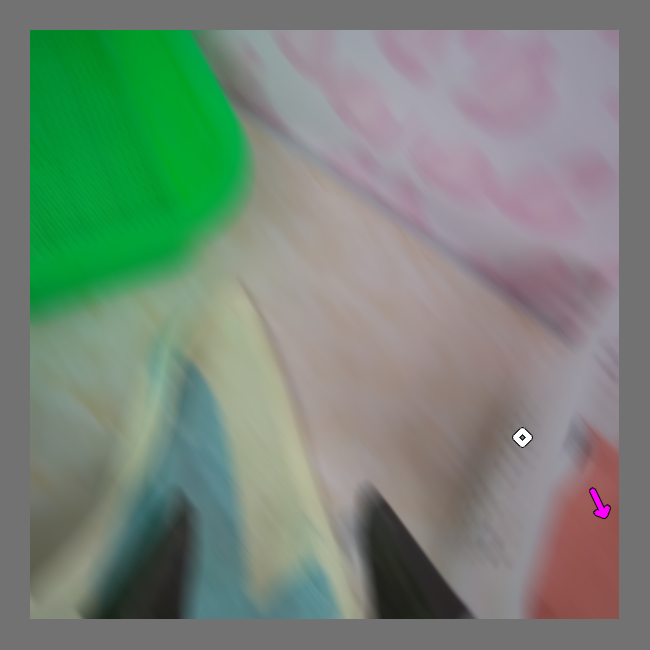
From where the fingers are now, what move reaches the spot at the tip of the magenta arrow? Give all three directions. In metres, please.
0.220 m to the right; 0.117 m down; 0.078 m forward
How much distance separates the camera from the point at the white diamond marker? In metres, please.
about 0.236 m
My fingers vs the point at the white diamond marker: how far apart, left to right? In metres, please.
0.179 m to the right
